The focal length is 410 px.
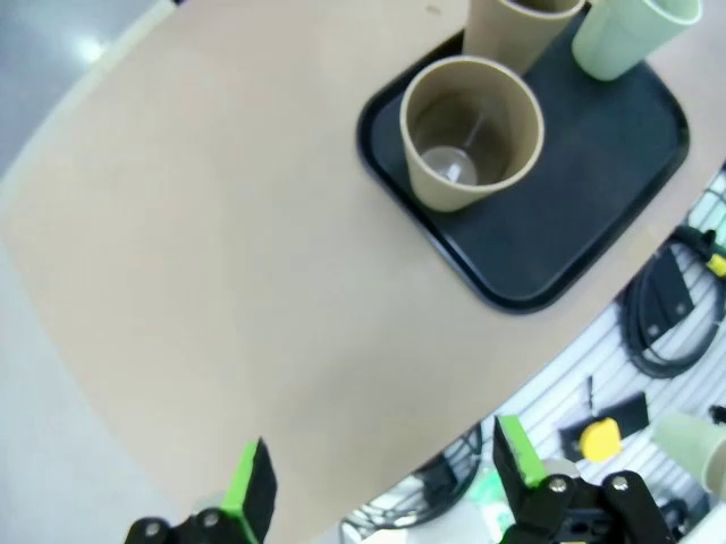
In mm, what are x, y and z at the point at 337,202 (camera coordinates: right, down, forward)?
(-24, -72, 388)

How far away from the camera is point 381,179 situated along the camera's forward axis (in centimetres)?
38.3

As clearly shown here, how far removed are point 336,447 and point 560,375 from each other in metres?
0.32

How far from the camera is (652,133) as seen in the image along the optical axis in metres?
0.35

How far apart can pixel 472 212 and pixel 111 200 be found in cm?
39.6

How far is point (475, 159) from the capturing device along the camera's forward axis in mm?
367

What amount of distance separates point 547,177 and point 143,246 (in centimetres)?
42.7

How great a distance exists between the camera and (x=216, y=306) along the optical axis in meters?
0.40

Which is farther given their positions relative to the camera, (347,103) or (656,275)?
(656,275)

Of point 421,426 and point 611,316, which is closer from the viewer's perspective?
point 421,426

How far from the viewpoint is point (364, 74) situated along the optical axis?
380 millimetres

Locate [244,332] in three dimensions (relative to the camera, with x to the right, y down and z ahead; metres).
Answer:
(-0.119, 0.055, 0.402)

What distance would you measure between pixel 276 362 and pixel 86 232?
281 millimetres

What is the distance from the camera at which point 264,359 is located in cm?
40.1

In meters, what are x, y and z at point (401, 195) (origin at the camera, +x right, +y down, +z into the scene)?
(0.037, -0.078, 0.382)

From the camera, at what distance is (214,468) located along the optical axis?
1.358 ft

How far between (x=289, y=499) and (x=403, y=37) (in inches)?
20.05

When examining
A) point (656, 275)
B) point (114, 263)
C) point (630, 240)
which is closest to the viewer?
point (630, 240)

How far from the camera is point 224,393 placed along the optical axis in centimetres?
40.7

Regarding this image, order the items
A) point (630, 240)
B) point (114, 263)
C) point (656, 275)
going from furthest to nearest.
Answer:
point (656, 275), point (114, 263), point (630, 240)

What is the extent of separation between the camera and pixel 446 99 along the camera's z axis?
283 millimetres

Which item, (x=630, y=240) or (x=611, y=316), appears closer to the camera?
(x=630, y=240)

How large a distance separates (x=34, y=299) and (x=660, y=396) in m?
0.92
